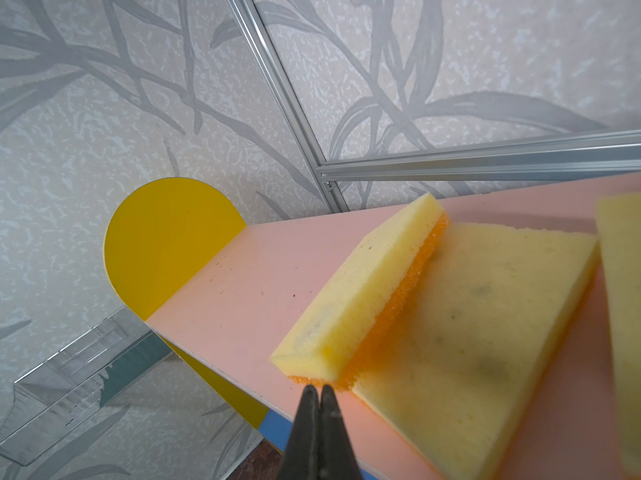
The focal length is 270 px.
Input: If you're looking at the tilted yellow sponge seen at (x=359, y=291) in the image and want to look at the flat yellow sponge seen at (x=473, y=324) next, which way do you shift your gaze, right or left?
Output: Right
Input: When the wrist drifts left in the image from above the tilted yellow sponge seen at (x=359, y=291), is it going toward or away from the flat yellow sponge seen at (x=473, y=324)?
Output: Away from
